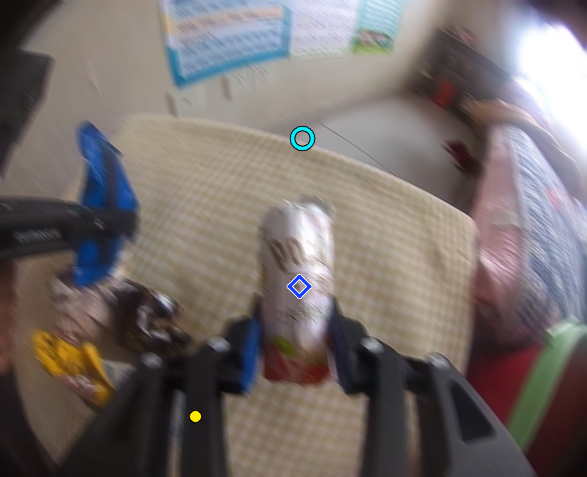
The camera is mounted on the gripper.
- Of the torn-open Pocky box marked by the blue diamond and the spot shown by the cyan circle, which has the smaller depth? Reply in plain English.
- Going with the torn-open Pocky box marked by the blue diamond.
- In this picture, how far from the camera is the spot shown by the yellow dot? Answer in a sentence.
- I'd estimate 1.7 inches.
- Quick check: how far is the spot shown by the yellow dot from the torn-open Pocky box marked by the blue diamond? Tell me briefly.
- Roughly 2.7 inches.
